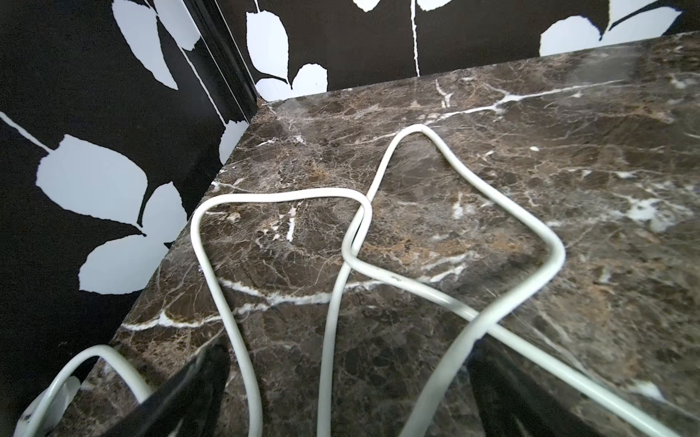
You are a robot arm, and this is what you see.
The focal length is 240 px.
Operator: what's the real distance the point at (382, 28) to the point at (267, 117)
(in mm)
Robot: Around 209mm
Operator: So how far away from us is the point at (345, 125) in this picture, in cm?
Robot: Around 32.2cm
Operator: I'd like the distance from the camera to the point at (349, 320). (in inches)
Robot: Around 6.6in
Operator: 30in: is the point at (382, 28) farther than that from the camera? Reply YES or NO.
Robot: NO
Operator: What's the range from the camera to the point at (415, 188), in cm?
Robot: Around 22.7cm
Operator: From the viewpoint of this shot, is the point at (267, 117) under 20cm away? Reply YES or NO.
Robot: NO
